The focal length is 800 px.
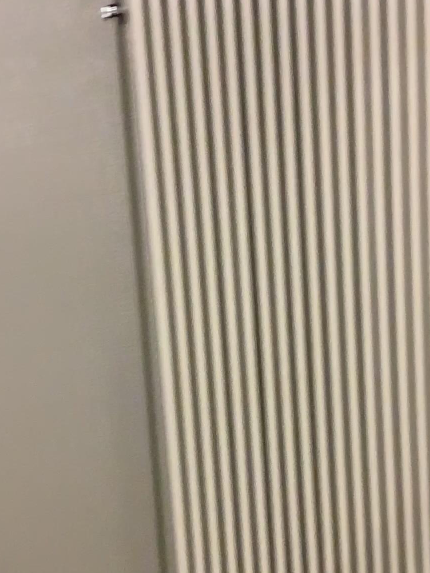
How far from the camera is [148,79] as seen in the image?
205cm

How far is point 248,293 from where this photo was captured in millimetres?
2118

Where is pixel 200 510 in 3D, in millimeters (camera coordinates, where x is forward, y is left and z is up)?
(2235, 41, -634)

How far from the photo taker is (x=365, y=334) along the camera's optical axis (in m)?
2.13

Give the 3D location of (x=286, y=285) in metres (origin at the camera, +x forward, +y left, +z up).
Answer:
(2.11, -0.19, 0.00)

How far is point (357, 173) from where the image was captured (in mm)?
2058

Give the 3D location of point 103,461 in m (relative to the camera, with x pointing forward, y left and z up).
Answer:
(2.32, 0.33, -0.51)

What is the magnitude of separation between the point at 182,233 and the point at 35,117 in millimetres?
527

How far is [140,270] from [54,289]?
0.25 meters

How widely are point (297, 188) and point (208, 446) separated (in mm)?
748

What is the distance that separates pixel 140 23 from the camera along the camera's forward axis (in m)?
2.04

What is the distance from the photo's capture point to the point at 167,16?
2031mm

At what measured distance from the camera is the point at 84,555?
236cm

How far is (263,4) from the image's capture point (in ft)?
6.61

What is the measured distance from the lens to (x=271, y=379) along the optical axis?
2.20m
